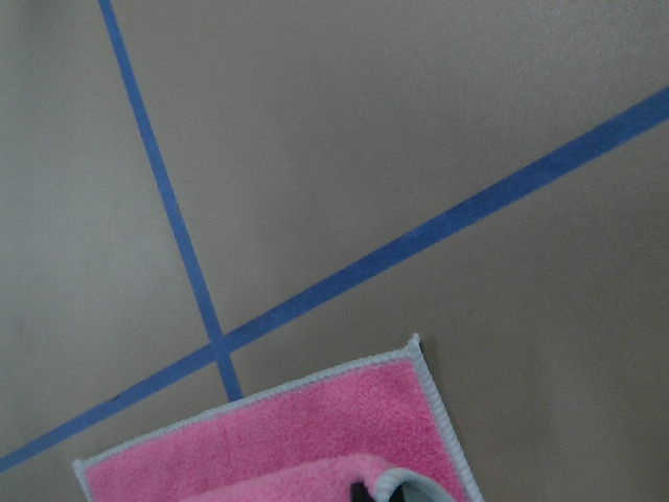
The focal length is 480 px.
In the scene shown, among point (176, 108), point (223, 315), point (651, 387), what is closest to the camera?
point (651, 387)

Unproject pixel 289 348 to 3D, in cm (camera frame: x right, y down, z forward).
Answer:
(-2.3, 4.9, 24.0)

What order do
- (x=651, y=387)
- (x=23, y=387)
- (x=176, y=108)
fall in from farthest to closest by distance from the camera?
(x=23, y=387), (x=176, y=108), (x=651, y=387)

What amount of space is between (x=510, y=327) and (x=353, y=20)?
0.524 feet

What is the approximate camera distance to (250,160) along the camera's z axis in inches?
10.22

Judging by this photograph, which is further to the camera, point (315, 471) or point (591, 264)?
point (315, 471)

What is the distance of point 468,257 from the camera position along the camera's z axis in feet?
0.650

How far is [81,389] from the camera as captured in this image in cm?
32.0

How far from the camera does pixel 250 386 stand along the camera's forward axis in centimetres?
25.0

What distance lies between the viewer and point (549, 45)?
0.188m

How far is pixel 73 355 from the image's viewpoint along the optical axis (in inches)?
12.84

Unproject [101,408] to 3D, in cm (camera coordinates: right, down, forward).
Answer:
(-14.8, 10.1, 30.7)

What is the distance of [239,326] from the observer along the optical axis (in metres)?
0.256

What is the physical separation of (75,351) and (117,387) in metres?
0.049

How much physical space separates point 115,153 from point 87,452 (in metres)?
0.196

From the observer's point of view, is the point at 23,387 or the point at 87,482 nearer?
the point at 87,482

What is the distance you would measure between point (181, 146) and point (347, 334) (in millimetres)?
153

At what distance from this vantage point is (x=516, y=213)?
0.622ft

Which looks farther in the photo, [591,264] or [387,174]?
[387,174]

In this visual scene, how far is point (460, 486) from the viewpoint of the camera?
19.2 cm

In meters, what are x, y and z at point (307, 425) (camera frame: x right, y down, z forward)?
(-0.013, 0.084, 0.229)

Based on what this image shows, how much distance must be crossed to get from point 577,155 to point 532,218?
0.091 feet

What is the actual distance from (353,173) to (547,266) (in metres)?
0.094
